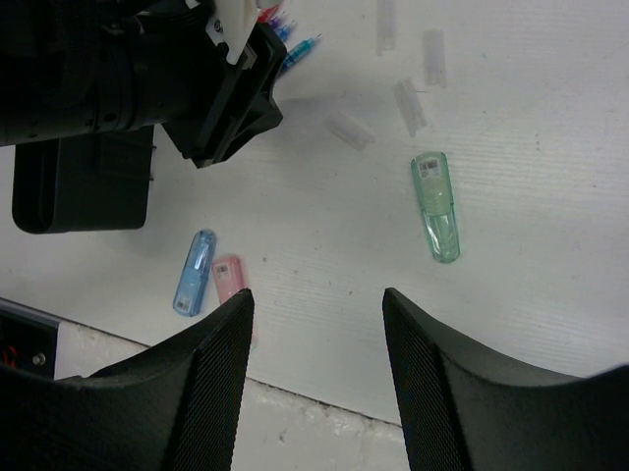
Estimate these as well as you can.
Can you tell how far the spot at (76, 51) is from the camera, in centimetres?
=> 15
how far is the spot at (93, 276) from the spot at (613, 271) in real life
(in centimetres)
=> 48
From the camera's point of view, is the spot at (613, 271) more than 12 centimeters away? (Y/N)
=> Y.
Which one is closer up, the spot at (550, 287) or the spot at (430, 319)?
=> spot at (430, 319)
